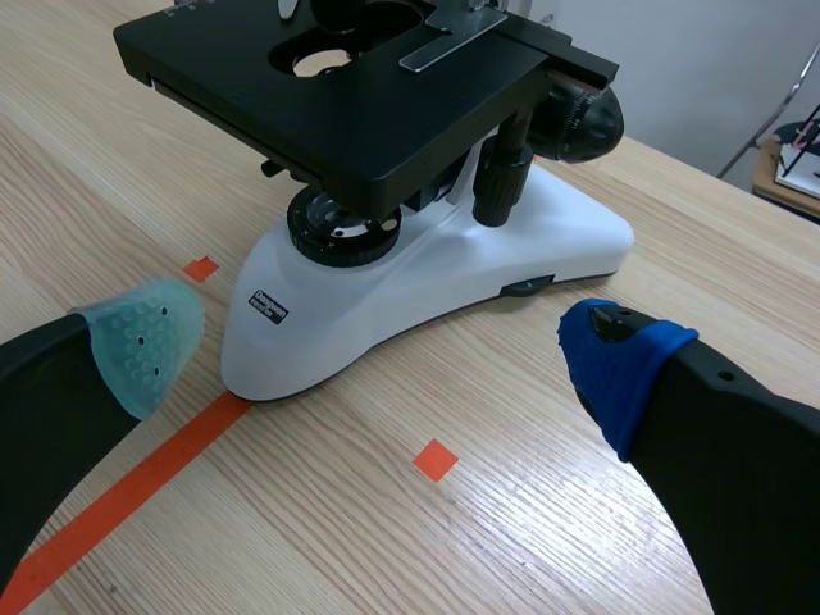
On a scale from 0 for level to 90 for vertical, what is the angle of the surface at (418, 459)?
0 degrees
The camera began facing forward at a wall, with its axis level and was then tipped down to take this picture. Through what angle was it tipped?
53 degrees
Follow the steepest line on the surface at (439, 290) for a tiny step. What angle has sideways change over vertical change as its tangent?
7 degrees
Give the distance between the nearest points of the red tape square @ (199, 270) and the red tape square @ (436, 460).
0.196 m
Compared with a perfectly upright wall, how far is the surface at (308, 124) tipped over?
87 degrees
